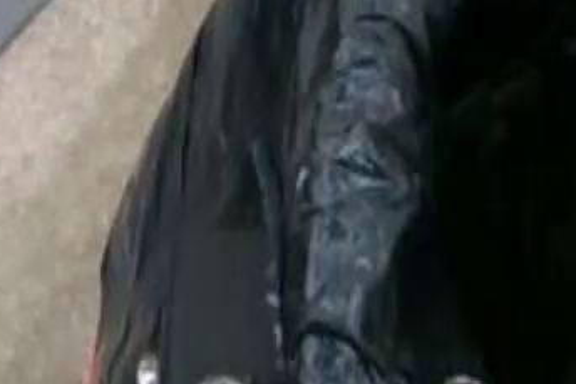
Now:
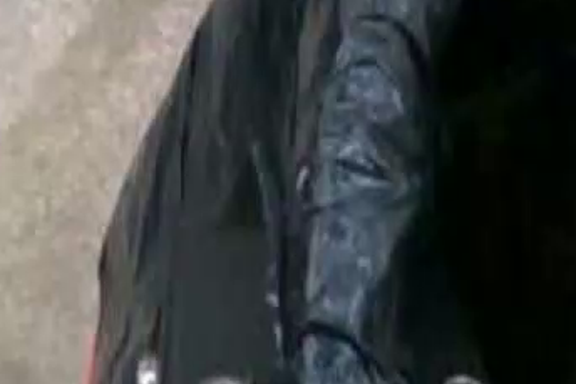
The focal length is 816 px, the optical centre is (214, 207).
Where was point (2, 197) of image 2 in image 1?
[66, 211]
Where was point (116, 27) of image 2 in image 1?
[176, 41]
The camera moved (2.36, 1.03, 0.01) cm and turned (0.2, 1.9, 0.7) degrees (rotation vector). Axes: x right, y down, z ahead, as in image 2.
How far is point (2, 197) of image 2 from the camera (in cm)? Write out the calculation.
Match in image 1: (66, 211)
Lens distortion: small
With the camera's turn undone = (66, 211) rotated by (-0.2, -1.9, -0.7) degrees = (38, 216)
Parallax in x = 38 - 2 = 36 px
Pixels from centre = 38 - 214 = -176 px
Depth = (focal length * move right - pixels from centre * move ahead) / parallax = (816 * 2.36 - (-176) * 0.01) / 36 = (1925.76 - (-1.76)) / 36 = 1927.52 / 36 = 53.5 cm
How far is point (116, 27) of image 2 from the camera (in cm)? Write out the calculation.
Match in image 1: (176, 41)
Lens distortion: small, but non-square pixels can throw off triangulation
Depth ≈ 61.3 cm
